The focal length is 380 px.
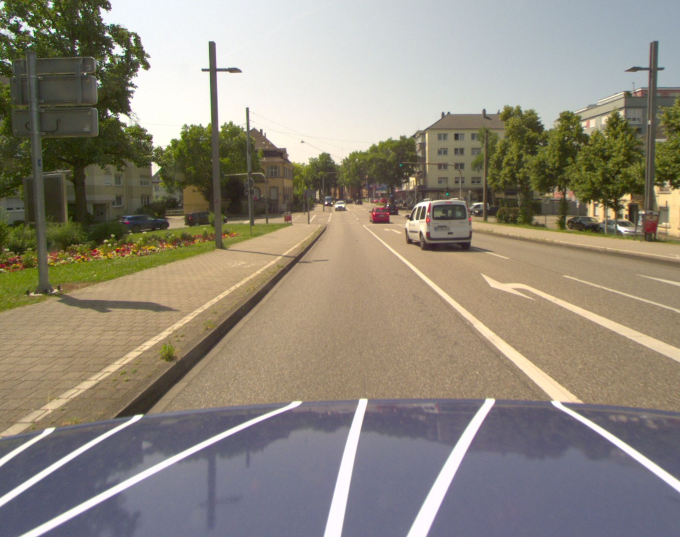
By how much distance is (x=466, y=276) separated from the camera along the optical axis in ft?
28.8

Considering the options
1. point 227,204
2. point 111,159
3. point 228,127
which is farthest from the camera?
point 227,204

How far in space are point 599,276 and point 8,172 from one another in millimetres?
26615

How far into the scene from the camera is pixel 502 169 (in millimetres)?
35194

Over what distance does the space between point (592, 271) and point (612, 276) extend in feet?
1.82

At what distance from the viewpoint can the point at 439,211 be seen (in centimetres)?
1194

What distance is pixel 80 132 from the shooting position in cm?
640

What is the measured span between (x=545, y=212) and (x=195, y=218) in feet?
173

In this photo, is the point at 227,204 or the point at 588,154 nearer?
the point at 588,154

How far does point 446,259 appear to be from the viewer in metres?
11.6

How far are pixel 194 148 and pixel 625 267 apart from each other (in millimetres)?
52068

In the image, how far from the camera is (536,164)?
88.0 ft

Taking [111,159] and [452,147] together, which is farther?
[452,147]

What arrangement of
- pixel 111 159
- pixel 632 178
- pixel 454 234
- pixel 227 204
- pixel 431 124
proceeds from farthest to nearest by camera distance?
pixel 431 124
pixel 227 204
pixel 111 159
pixel 632 178
pixel 454 234

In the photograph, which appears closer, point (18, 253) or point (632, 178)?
point (18, 253)

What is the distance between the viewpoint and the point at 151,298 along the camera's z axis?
708cm

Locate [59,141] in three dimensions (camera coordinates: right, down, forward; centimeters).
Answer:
(-477, -219, 649)

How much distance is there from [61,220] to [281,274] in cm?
1097

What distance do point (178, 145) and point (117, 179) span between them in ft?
29.7

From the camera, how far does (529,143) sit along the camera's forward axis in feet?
110

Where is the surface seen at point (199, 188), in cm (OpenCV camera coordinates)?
(-2111, -1233, 5726)

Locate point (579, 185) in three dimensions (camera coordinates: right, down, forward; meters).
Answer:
(14.35, -4.93, 21.05)

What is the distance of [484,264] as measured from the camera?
1046 cm
